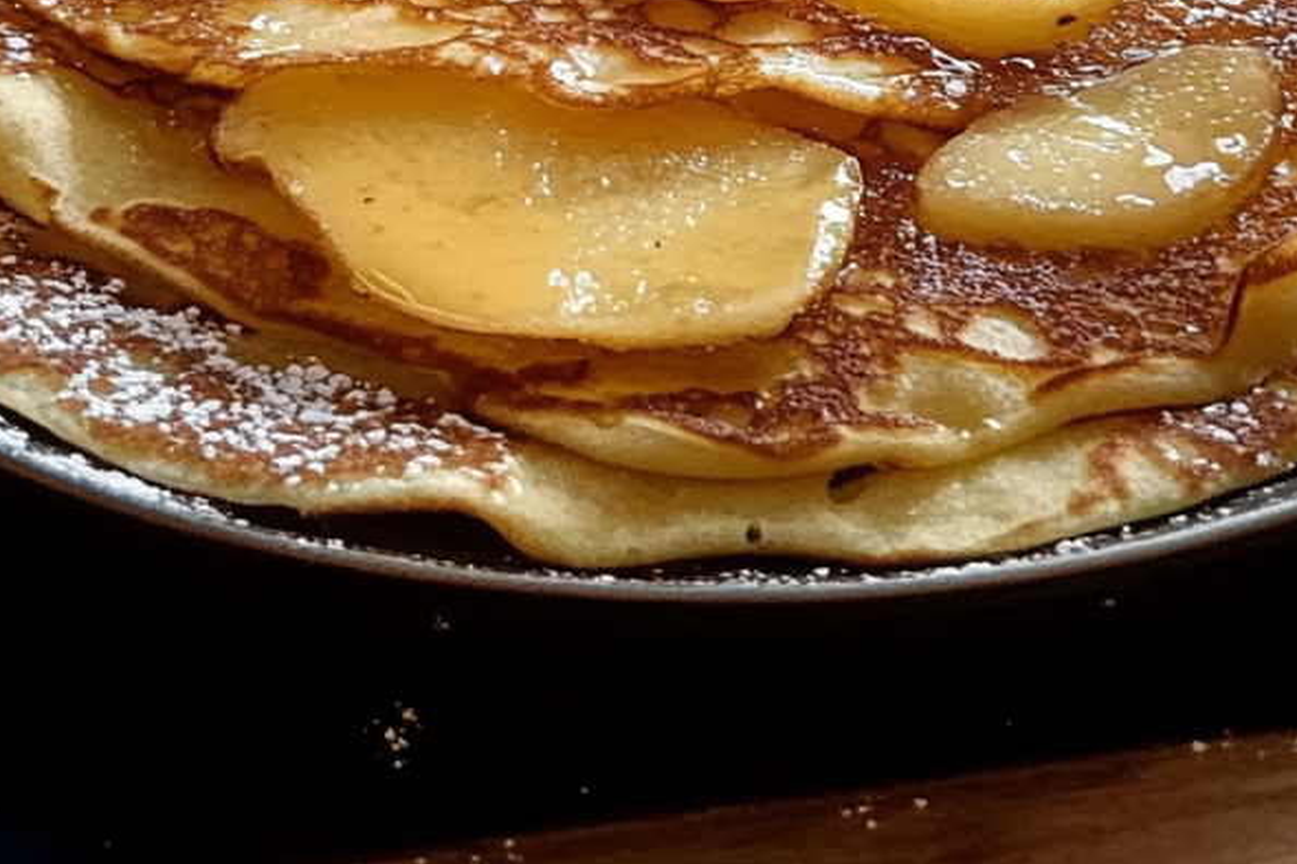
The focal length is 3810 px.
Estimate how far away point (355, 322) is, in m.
0.410
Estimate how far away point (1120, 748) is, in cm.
39.3
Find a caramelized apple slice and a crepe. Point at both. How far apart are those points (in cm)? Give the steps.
Caramelized apple slice: at (552, 205), depth ≈ 41.6 cm
Crepe: at (588, 31), depth ≈ 43.9 cm
Offset across the image ≈ 1.9 cm
Depth offset = 43.9 − 41.6 = 2.3 cm
Total distance = √(offset across the image² + depth offset²) = √(1.9² + 2.3²) = 3.0 cm
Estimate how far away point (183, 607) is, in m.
0.404
